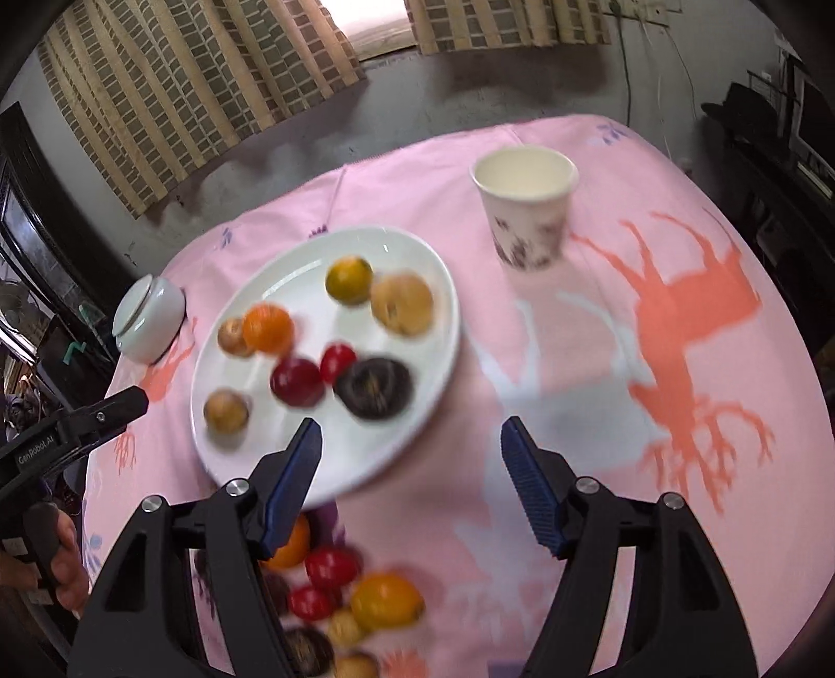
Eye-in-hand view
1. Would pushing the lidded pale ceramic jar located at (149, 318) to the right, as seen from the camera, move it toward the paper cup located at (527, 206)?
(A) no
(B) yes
(B)
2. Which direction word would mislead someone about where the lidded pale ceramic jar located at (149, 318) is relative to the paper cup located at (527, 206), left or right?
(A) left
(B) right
(B)
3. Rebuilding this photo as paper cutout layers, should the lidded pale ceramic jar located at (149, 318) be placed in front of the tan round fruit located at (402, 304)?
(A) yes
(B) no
(B)
